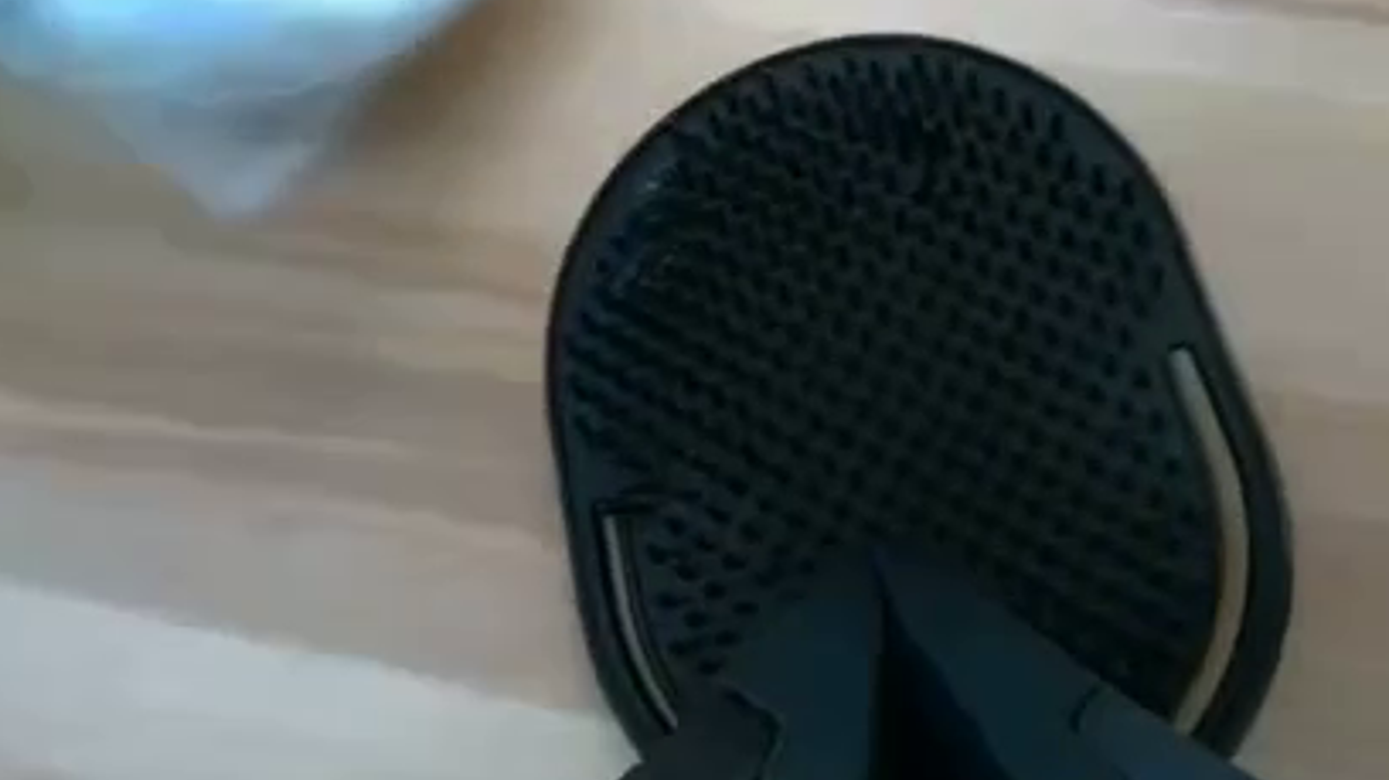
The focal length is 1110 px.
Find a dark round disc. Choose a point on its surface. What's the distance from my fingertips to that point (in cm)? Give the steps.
Where the fingertips would meet: at (887, 584), depth ≈ 10.9 cm
Dark round disc: at (883, 338), depth ≈ 12.2 cm
Ahead = object depth - fingertip depth = 12.2 - 10.9 = 1.3 cm
Right of the fingertips ≈ 0.1 cm
Down from the fingertips ≈ -2.5 cm
Distance = sqrt(ahead^2 + right^2 + down^2) = sqrt(1.3^2 + 0.1^2 + (-2.5)^2) = 2.8 cm
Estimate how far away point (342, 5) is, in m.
0.120
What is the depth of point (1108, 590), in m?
0.113
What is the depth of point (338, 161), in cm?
14.3
